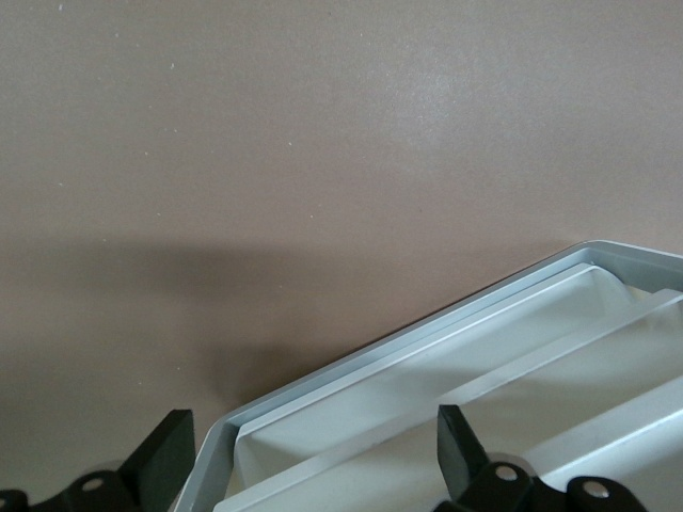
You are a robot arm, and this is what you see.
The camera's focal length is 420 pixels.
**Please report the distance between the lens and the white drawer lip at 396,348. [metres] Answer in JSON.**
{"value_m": 0.258}

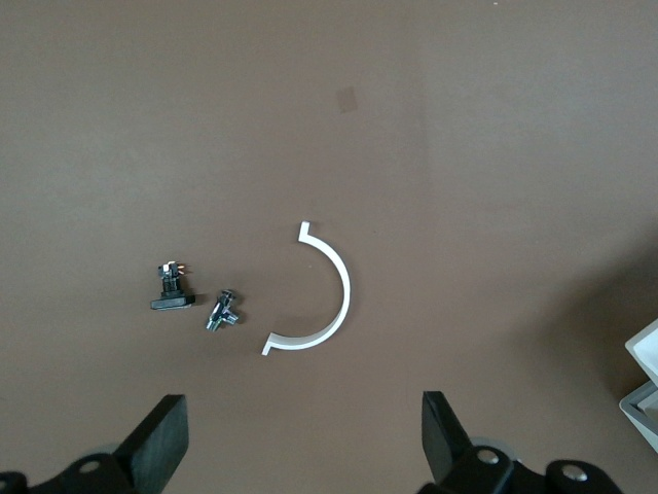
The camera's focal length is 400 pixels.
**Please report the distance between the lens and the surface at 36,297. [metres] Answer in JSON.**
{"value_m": 0.576}

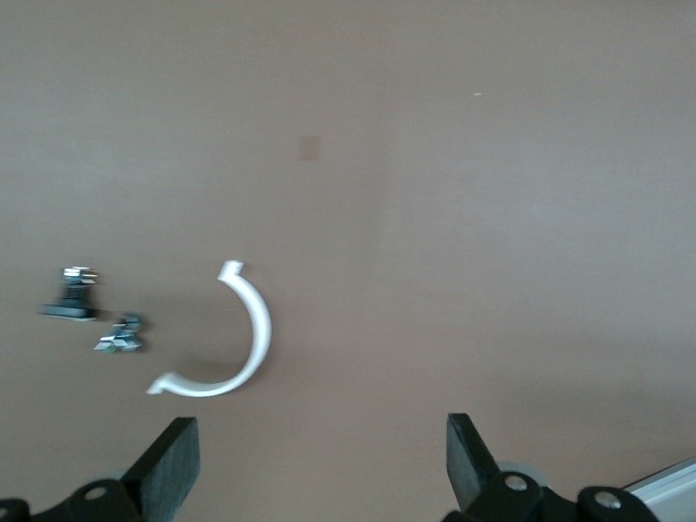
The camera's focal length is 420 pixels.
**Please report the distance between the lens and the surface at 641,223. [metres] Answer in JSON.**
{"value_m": 0.510}

